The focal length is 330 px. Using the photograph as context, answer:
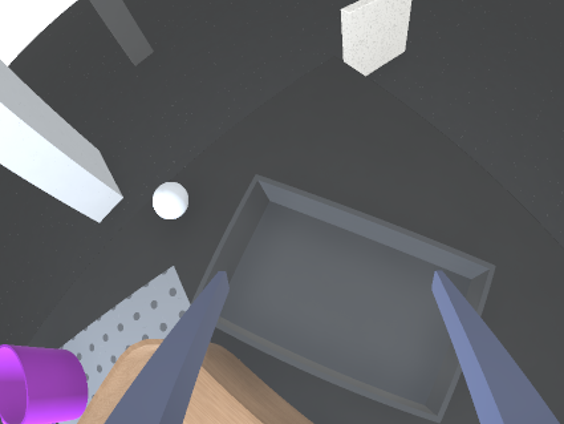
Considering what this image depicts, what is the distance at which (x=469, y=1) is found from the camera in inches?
62.23

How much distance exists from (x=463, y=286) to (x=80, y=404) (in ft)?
1.428

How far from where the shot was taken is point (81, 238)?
143.6 cm

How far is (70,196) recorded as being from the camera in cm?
121.8

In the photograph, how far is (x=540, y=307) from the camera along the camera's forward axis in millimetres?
239

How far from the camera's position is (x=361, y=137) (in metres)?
0.348

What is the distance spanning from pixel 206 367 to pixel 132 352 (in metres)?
0.066

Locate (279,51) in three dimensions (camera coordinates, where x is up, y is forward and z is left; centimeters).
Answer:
(84.8, 161.3, 3.9)

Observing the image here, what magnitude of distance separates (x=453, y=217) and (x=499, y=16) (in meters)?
2.078

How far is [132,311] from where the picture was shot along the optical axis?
0.328 meters

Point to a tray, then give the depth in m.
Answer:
(344, 295), 0.285 m

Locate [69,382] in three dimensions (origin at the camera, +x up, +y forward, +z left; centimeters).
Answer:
(-17.5, 28.3, 24.6)

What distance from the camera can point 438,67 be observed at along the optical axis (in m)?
1.389

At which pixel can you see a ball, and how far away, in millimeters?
[170,200], 325 millimeters

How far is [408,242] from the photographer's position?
262 mm

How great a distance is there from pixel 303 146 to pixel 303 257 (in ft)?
0.408

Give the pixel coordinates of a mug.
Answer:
(44,383)

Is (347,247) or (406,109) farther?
(406,109)
